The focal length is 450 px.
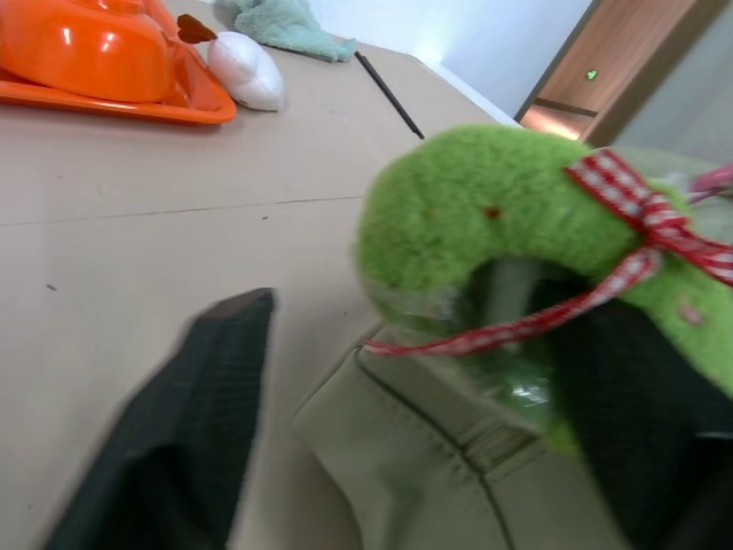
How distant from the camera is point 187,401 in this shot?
6.2 cm

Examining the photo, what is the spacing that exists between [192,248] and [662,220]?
0.713 ft

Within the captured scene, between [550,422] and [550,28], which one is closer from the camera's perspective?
[550,422]

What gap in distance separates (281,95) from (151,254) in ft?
0.71

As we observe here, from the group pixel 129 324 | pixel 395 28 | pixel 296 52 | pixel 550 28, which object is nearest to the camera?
pixel 129 324

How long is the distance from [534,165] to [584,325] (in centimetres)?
3.1

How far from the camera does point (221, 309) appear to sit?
3.40 inches

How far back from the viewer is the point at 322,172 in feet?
1.17

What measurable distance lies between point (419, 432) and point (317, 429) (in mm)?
43

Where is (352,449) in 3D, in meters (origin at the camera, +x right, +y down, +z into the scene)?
(-0.006, 0.056, 0.146)

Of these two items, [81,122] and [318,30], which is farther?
[318,30]

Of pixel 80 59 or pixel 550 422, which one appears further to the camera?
pixel 80 59

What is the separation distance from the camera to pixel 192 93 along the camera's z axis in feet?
1.11

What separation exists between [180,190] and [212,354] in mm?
224

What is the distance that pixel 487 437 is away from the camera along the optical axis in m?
0.11

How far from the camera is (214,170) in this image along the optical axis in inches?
11.69

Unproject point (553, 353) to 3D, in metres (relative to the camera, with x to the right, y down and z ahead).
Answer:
(0.036, 0.015, 0.089)

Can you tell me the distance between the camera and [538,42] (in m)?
1.03

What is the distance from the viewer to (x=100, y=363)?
0.570ft

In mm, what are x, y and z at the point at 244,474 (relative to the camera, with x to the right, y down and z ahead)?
(-21, 34, 77)

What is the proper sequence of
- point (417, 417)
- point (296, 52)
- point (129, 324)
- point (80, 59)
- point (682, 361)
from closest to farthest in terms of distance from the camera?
point (682, 361) → point (417, 417) → point (129, 324) → point (80, 59) → point (296, 52)

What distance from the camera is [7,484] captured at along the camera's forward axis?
0.440 ft
